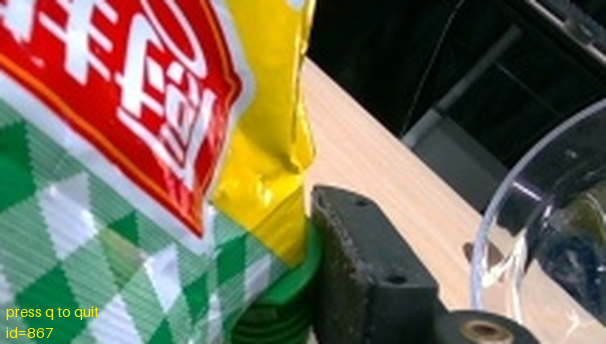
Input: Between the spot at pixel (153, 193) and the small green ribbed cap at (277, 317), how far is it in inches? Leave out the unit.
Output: 1.6
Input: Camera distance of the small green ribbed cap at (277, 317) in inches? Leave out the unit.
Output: 3.9
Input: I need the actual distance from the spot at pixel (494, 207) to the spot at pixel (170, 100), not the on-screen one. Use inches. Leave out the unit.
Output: 4.1
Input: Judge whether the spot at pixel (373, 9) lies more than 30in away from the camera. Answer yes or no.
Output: yes
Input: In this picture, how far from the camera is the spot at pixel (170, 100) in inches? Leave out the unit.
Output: 2.8
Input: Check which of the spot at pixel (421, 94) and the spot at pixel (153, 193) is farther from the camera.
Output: spot at pixel (421, 94)
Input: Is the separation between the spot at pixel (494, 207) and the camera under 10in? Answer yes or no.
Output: yes
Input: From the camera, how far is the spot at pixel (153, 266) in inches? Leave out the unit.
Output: 2.7
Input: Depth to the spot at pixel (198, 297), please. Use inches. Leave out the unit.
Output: 3.1
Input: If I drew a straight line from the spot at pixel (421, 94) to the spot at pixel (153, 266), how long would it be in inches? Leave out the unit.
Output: 75.5
